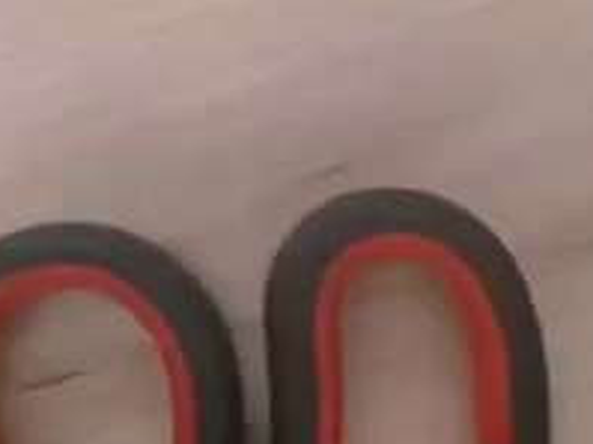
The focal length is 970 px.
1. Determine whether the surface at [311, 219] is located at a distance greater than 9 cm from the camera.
Yes.
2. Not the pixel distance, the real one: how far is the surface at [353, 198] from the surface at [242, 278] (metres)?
0.017 m.
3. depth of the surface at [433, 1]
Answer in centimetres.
11.9 cm.
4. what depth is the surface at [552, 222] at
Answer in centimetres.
11.7 cm.
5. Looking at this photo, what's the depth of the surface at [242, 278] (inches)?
4.7 in.
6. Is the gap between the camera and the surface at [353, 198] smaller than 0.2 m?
Yes.
